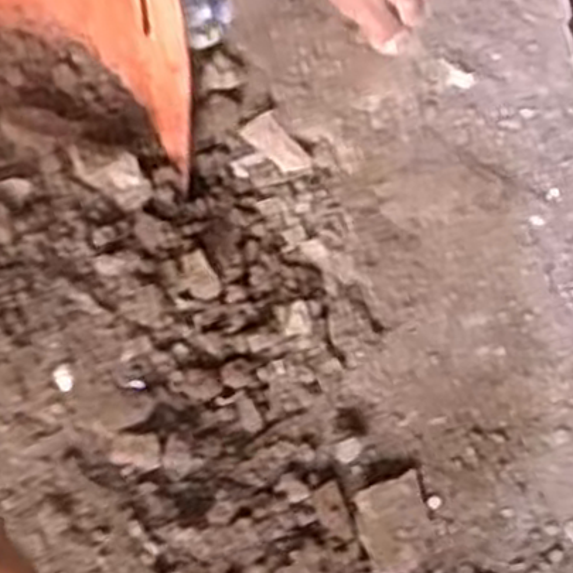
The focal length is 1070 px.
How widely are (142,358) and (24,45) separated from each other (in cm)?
30.0

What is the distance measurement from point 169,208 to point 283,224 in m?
0.099

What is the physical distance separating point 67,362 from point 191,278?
12.6 cm

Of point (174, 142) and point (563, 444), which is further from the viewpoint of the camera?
point (174, 142)

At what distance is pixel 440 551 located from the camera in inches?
30.88

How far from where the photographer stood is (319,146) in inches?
35.36

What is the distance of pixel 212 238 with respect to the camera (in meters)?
0.881

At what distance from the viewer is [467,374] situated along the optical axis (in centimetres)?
81.7

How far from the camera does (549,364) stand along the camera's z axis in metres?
0.818

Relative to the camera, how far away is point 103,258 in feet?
2.711

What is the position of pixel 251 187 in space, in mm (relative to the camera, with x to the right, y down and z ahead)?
(-31, -82, 911)

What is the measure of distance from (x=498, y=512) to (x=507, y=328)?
0.138 m

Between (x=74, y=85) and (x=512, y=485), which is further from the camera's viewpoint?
(x=74, y=85)

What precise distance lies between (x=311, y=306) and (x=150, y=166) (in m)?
0.173

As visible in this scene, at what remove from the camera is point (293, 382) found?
839 millimetres

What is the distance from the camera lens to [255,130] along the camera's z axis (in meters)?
0.905

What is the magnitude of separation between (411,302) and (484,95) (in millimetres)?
172

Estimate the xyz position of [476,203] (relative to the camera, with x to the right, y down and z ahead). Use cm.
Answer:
(14.2, -6.2, 84.5)

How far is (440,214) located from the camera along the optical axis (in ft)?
2.788

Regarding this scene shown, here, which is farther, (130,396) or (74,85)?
(74,85)

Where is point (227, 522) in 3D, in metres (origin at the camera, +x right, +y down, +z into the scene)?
(-0.043, 0.173, 0.774)
